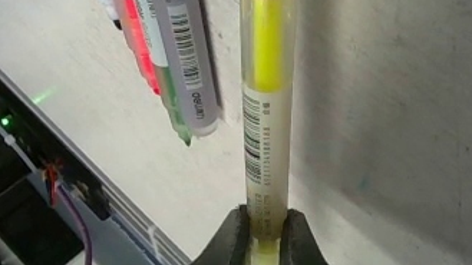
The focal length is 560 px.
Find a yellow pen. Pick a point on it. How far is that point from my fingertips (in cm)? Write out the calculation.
Where the fingertips would meet: at (269, 223), depth ≈ 14.9 cm
Yellow pen: at (267, 23), depth ≈ 10.2 cm
Forward = object depth - fingertip depth = 10.2 - 14.9 = -4.7 cm
Right of the fingertips ≈ 0.2 cm
Down from the fingertips ≈ -4.1 cm
Distance = √(forward² + right² + down²) = √((-4.7)² + 0.2² + (-4.1)²) = 6.2 cm
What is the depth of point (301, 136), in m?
0.148
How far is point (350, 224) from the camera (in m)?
0.161
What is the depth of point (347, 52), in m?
0.112
